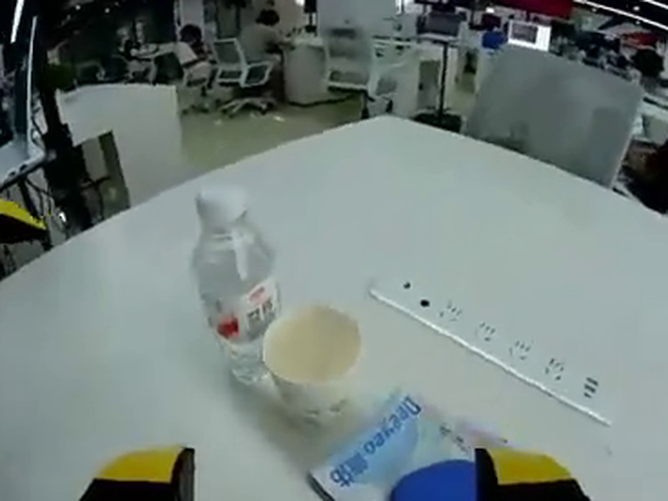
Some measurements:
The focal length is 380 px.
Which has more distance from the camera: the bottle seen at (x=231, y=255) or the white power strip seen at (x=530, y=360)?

the white power strip

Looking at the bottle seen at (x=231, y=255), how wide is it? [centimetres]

6 centimeters

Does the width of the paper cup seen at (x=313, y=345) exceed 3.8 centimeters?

yep

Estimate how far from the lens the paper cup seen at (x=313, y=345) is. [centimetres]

27 centimeters

